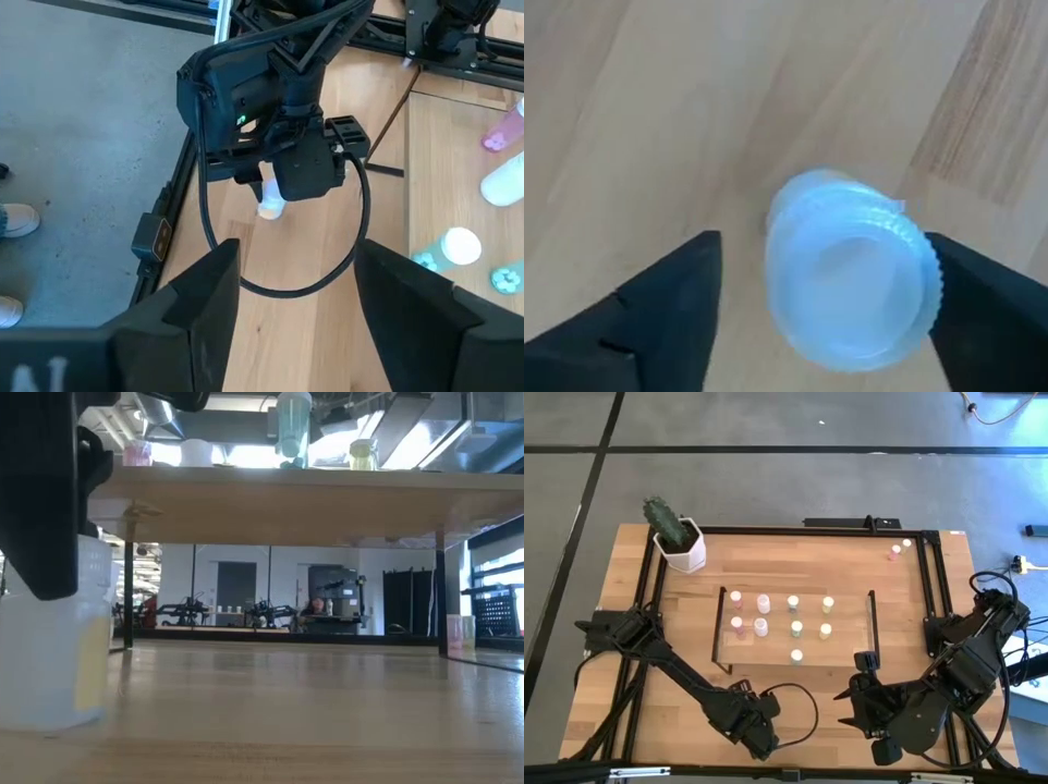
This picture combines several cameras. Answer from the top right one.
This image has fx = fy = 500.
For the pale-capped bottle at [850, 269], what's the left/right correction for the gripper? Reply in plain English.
The lateral move that lines the hand up with the pale-capped bottle at [850, 269] is 0.004 meters to the right.
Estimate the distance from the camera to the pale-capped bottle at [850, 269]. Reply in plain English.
Measured from the camera, the pale-capped bottle at [850, 269] is 0.094 meters away.
